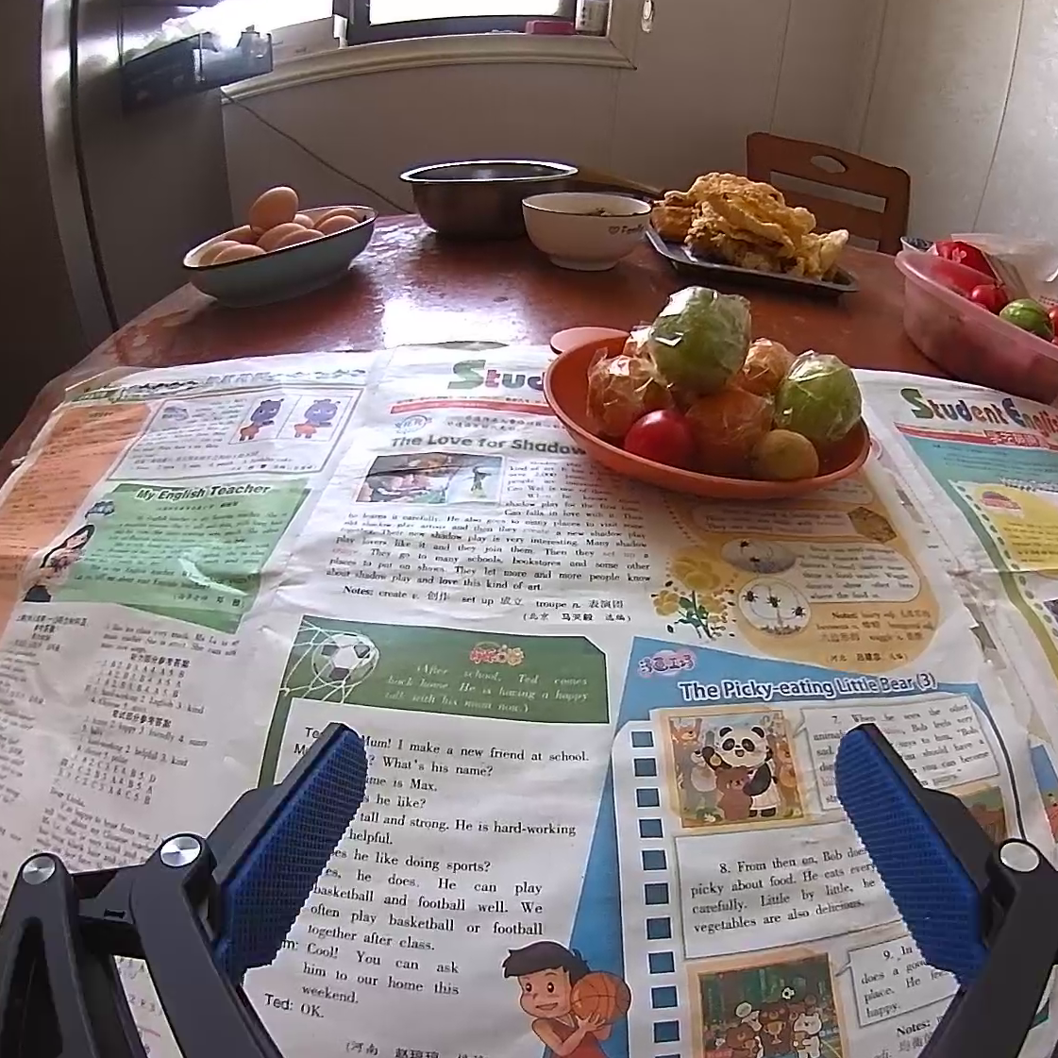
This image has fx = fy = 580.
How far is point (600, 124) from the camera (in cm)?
101.1
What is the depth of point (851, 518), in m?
0.251
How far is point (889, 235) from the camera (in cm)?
105.3
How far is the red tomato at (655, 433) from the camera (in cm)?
24.1
